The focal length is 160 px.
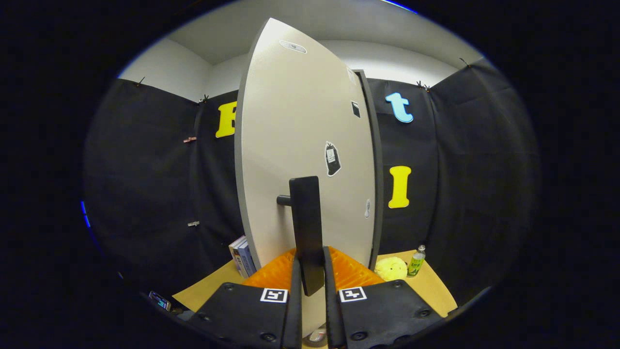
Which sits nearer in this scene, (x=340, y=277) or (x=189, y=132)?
(x=340, y=277)

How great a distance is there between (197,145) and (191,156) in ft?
0.366

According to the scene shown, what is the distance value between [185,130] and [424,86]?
1925 millimetres

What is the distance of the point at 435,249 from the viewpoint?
83.5 cm

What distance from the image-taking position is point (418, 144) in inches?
34.18

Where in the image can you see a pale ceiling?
(310, 19)

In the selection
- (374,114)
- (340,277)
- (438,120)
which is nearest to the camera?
(340,277)

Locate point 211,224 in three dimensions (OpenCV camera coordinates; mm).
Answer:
(-736, 365, 944)

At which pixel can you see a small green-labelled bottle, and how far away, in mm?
(416, 261), 520 mm

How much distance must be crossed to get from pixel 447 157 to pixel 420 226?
0.592m

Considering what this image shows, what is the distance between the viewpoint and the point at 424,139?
86.1cm

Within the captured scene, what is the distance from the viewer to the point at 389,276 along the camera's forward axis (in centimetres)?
53.1

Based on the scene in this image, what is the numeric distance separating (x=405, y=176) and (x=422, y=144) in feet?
0.965

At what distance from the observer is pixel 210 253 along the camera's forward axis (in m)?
0.938

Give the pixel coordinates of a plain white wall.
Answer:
(164, 65)

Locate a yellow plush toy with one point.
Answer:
(391, 268)

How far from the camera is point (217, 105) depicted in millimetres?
948

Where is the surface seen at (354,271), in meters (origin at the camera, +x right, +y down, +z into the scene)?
(0.030, 0.075, 0.095)

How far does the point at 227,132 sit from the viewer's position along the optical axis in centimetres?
95.0

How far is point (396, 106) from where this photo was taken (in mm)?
852

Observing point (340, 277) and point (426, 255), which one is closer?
point (340, 277)
